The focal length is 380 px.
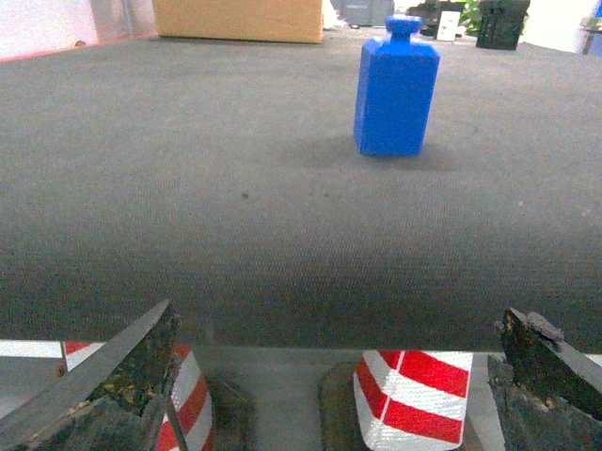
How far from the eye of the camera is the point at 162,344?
0.091 metres

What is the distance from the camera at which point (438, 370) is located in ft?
2.296

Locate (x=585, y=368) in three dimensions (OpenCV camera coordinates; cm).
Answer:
(5.5, 2.6, 7.5)

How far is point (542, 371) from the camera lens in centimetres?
8.2

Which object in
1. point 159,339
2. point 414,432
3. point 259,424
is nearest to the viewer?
point 159,339

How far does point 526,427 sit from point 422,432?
74.8 centimetres

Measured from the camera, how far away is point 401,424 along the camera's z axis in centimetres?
73.0

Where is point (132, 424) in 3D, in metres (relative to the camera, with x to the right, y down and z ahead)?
(-0.036, 0.038, 0.076)

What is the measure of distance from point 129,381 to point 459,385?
2.450 feet

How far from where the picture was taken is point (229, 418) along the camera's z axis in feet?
2.823

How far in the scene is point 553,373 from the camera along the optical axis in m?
0.079

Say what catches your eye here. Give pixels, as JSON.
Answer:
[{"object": "cardboard box", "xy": [241, 18]}]

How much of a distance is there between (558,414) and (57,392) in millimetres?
95

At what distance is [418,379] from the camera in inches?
27.48

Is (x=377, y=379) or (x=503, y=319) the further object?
(x=377, y=379)

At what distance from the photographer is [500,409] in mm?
97

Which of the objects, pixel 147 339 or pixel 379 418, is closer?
pixel 147 339

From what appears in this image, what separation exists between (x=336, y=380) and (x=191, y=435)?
385 millimetres
